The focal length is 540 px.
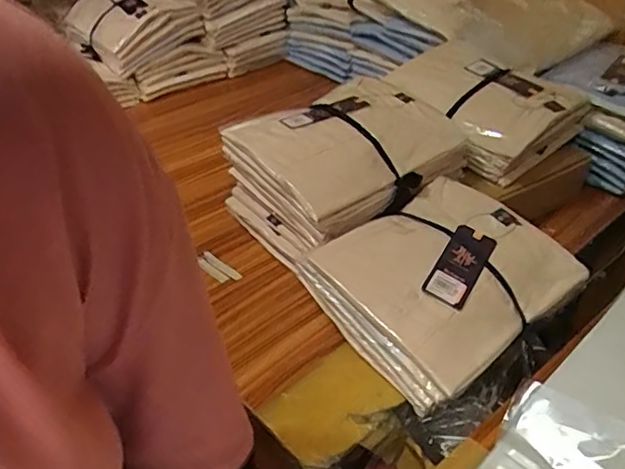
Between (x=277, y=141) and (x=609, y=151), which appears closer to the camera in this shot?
(x=277, y=141)

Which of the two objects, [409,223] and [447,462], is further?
[409,223]

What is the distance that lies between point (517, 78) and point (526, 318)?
1.369ft

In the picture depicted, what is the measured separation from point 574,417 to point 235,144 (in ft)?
1.581

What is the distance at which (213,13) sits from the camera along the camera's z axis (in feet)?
3.841

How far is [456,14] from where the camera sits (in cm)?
94.3

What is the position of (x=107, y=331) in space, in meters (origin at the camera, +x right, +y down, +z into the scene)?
(-0.094, 0.044, 0.249)

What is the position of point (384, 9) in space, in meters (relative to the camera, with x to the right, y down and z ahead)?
(0.143, -0.448, 1.078)

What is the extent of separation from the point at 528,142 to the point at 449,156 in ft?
0.521

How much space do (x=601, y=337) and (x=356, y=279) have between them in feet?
0.903

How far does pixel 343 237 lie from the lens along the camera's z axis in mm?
609

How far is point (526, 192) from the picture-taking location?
774 millimetres

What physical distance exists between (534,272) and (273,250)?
33.1cm

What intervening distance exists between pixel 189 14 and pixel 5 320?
112.0 cm

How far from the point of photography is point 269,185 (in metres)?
0.670

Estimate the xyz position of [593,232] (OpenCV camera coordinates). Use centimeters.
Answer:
(41.7, -0.3, 80.4)

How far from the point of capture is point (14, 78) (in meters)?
0.170

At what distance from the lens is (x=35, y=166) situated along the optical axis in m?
0.175

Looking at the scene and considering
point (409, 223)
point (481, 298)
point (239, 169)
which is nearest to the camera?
point (481, 298)

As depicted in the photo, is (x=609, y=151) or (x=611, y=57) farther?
(x=611, y=57)

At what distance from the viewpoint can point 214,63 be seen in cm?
127.5

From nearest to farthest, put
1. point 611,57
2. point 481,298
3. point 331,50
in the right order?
1. point 481,298
2. point 611,57
3. point 331,50

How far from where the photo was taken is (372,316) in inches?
21.51
